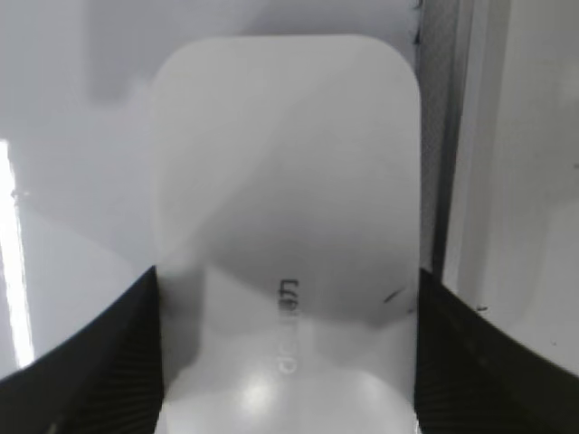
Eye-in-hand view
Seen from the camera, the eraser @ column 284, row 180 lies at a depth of 10 centimetres.
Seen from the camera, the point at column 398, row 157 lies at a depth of 10 centimetres.
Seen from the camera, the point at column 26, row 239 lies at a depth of 14 centimetres.
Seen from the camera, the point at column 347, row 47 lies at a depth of 10 centimetres.
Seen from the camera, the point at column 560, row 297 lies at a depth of 14 centimetres.
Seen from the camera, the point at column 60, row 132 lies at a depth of 13 centimetres.
